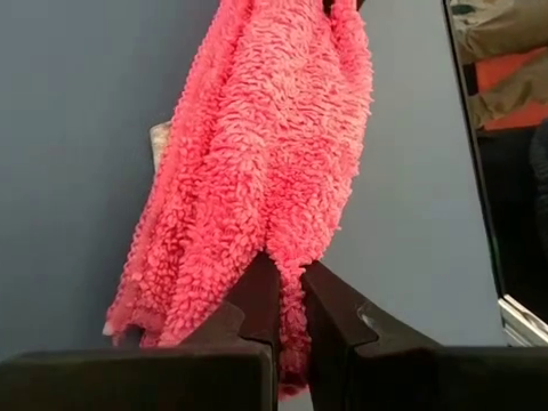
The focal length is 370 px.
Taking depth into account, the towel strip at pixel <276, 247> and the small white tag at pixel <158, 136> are 5 cm apart.
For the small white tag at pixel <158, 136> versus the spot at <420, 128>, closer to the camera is the small white tag at pixel <158, 136>.
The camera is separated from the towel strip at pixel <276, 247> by 10 cm.
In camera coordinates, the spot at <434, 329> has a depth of 23 cm.
